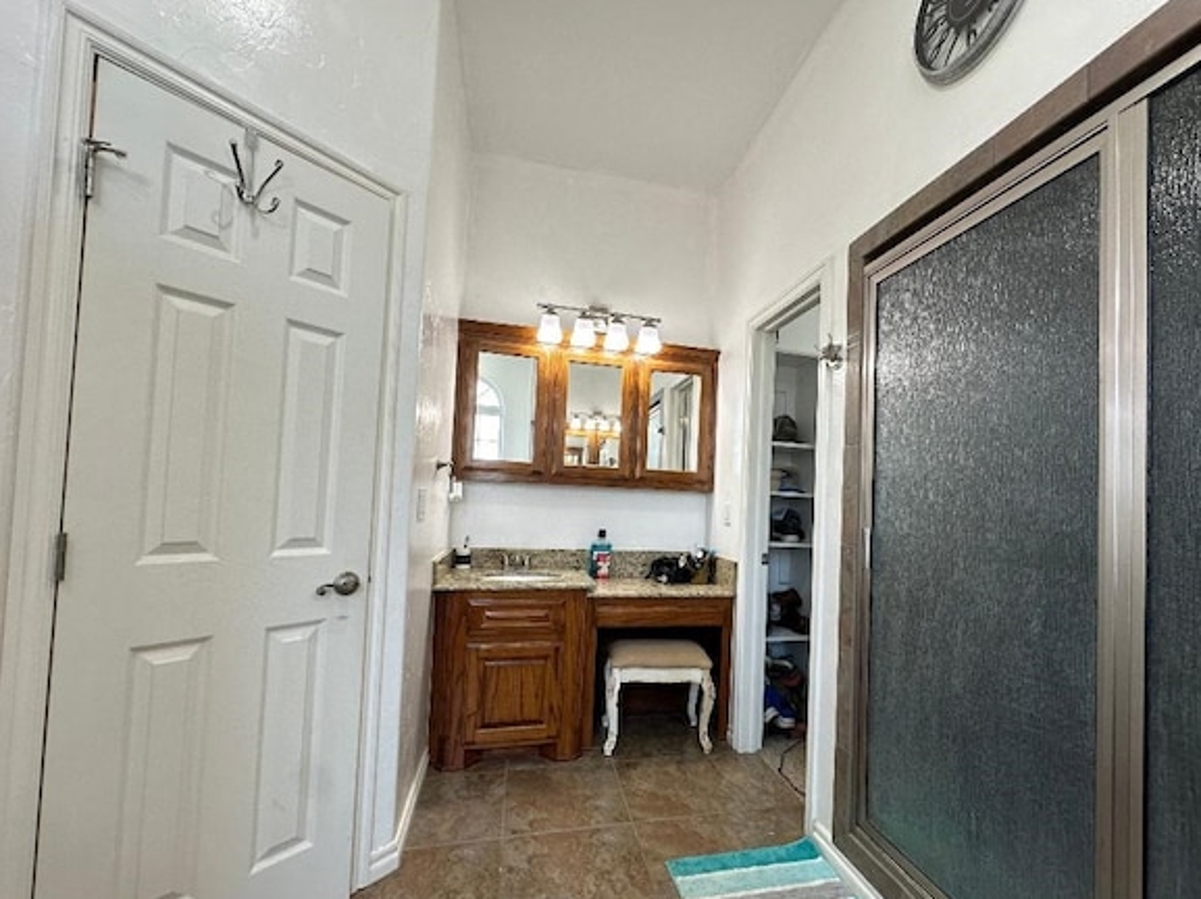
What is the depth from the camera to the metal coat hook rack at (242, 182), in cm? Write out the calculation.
Edges: (229, 139), (275, 212)
True size across the line of sight ~ 21.1 cm
Apparent size = sqrt((275 - 229)**2 + (212 - 139)**2) = 86 px
Focal length ~ 540 px
Depth = focal length * true size / apparent size = 540 * 21.1 / 86 = 132.5 cm
